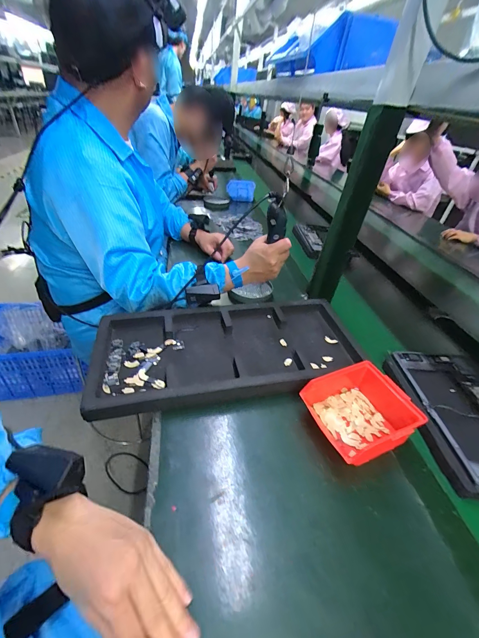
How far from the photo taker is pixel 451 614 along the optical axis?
293mm

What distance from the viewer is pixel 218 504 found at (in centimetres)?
35.4

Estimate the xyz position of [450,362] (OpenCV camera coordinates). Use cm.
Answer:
(42.0, 8.8, 57.3)

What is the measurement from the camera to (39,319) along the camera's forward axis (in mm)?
1310

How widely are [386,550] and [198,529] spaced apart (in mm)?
219

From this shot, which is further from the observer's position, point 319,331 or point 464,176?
point 464,176

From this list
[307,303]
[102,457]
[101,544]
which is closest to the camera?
[101,544]

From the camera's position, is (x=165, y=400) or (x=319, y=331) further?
(x=319, y=331)

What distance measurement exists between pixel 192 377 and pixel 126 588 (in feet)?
0.868

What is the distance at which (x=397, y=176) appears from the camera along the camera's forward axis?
68.02 inches

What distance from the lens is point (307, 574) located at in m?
0.312

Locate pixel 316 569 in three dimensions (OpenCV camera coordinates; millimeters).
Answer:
(84, 275, 316)

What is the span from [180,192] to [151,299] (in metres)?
0.787

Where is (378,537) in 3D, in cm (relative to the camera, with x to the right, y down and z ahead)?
(16.6, 26.1, 34.3)

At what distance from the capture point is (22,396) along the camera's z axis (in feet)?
3.897

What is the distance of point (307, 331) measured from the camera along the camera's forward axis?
0.613 metres

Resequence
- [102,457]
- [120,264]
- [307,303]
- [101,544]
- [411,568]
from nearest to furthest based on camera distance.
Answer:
[101,544] < [411,568] < [120,264] < [307,303] < [102,457]

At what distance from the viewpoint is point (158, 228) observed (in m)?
0.740

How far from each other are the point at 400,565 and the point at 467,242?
1.381 meters

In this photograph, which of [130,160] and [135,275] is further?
[130,160]

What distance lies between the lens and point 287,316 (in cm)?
62.7

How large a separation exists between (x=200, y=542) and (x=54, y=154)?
0.703 metres

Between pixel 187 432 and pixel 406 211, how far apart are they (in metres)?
1.767
